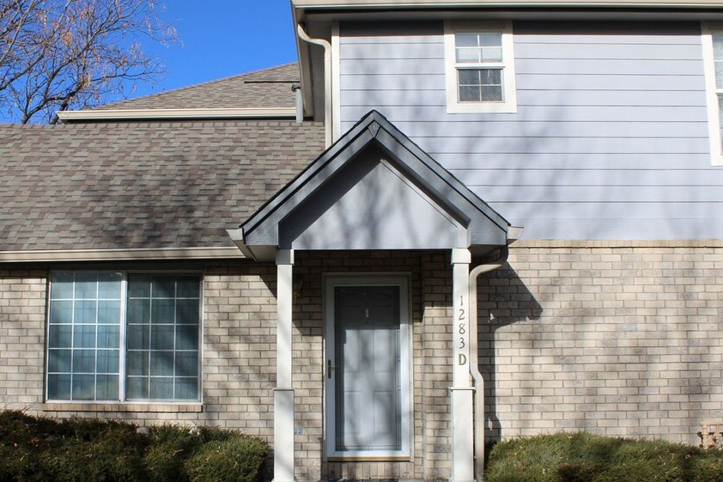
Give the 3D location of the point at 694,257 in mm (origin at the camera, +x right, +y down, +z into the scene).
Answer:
(3820, 191, 10175)

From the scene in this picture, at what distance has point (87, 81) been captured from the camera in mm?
22606

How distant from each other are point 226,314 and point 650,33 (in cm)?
612

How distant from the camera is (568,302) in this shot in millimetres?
9978

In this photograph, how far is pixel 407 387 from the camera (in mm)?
9865

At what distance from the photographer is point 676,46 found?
10681 millimetres

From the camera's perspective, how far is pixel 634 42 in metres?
10.7

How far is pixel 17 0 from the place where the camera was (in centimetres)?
1791

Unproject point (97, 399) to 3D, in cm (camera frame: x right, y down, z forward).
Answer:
(-310, 187, 987)

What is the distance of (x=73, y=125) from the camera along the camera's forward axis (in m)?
12.8

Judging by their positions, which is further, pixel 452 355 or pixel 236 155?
pixel 236 155

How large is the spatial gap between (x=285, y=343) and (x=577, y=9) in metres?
5.33

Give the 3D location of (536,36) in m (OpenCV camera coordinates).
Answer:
(2.10, -2.46, 10.56)

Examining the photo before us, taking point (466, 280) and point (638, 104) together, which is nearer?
point (466, 280)

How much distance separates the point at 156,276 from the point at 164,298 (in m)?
0.28

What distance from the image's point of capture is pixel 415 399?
9798 mm

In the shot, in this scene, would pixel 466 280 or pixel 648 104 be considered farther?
pixel 648 104

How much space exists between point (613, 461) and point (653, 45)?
5.16 meters

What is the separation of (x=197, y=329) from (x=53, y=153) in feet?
12.1

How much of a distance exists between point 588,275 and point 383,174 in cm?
292

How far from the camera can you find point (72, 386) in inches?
391
